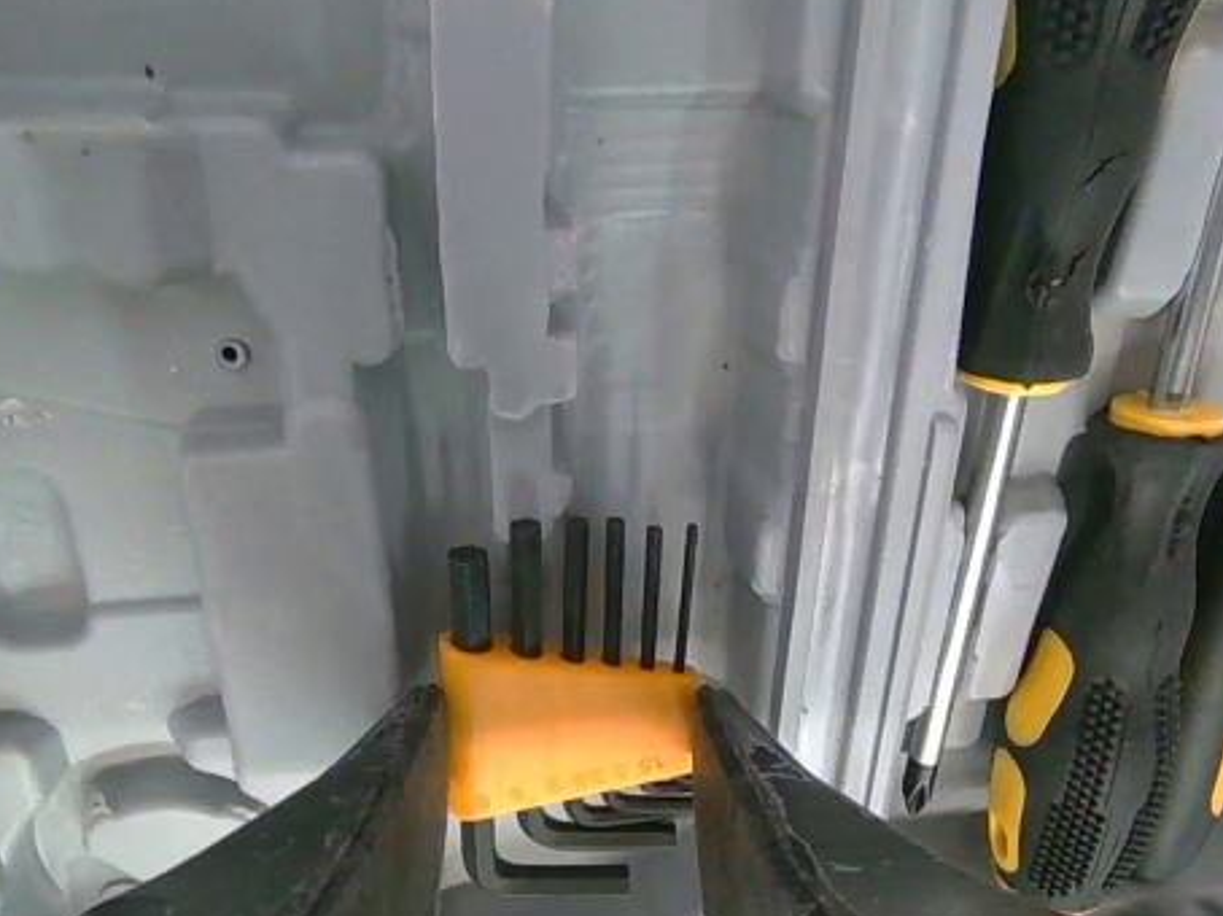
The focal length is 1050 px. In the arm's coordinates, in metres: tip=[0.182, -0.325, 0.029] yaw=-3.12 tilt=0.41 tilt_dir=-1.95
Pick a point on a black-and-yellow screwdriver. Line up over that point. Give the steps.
Black-and-yellow screwdriver: pixel (1100, 6)
Where the gripper would land: (568, 719)
Gap right in the image ~ 0.055 m
Gap up in the image ~ 0.088 m
Image right, in the arm's axes = (cos(yaw), sin(yaw)) = (cos(-3.12), sin(-3.12)) = (-1.000, -0.022)
Image up, in the arm's axes = (-sin(yaw), cos(yaw)) = (0.022, -1.000)
Move = gap right * image right + gap up * image up = 0.055 * (-1.000, -0.022) + 0.088 * (0.022, -1.000) = (-0.053, -0.089) m
New position = tip + move = (0.182, -0.325) + (-0.053, -0.089) = (0.129, -0.414) m
Length of the move = sqrt((-0.053)**2 + (-0.089)**2) = 0.104 m
Lined up to begin with (within 0.02 m)? 0.104 >= 0.02, so no
